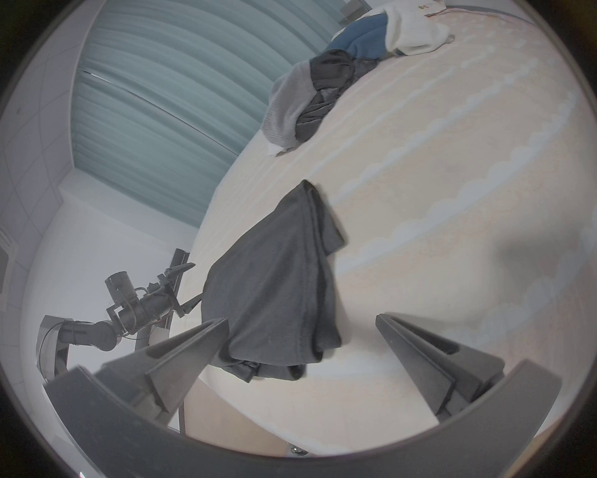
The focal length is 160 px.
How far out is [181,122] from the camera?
1.144m

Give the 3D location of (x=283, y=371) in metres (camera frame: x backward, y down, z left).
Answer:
(-0.122, 0.120, 0.013)

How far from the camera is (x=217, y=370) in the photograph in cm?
21.4

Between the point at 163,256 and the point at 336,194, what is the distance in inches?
119.63

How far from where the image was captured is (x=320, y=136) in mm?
260

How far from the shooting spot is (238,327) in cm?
17.6

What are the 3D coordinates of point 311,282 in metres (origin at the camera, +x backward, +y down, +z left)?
(-0.136, 0.037, -0.011)

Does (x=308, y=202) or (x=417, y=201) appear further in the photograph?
(x=308, y=202)

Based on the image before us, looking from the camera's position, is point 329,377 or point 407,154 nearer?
point 329,377

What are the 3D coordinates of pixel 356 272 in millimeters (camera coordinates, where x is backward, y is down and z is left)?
(-122, 26, -46)

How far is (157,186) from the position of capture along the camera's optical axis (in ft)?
5.541

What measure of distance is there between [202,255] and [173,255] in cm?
207.9

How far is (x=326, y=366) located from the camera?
10.3cm

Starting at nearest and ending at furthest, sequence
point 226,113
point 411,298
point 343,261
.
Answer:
point 411,298 < point 343,261 < point 226,113

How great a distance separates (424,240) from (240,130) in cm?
174.7

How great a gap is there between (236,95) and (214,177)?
97.5 cm

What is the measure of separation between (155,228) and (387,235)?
2.911 m

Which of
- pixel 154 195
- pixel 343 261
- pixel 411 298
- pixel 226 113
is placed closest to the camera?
pixel 411 298

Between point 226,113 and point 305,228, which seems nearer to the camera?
point 305,228

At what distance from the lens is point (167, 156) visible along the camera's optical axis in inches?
55.16

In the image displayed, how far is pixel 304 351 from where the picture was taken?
108 millimetres

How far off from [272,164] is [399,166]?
0.327 m

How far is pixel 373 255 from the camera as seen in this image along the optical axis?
0.116 m
